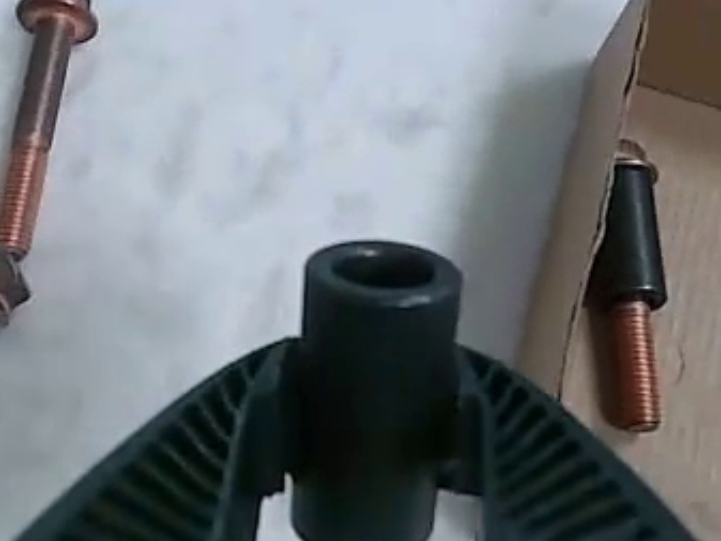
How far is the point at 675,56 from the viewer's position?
0.266m

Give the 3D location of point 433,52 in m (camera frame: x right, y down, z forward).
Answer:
(0.021, -0.064, 0.280)

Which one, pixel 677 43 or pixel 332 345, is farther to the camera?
pixel 677 43

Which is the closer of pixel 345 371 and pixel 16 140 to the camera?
pixel 345 371

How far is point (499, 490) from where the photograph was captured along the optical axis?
10.1 centimetres

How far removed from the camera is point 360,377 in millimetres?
117

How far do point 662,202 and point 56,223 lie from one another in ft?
0.524

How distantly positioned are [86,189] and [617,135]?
0.132 meters

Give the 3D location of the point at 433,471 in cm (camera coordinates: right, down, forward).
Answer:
(0.9, 2.6, 12.5)

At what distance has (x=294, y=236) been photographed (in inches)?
9.76

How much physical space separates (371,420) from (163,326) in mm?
124

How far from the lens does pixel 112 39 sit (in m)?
0.269

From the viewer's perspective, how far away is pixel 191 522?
98 mm

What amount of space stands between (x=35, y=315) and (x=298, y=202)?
6.9 cm

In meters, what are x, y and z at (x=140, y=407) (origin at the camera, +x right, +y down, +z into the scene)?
(-0.050, 0.031, 0.225)

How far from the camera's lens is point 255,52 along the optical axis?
27.2 centimetres

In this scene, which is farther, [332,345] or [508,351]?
[508,351]

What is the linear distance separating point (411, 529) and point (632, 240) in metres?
0.134

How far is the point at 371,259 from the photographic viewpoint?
0.419 feet

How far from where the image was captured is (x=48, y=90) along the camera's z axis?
25.0cm

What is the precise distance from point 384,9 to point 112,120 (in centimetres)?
8.7
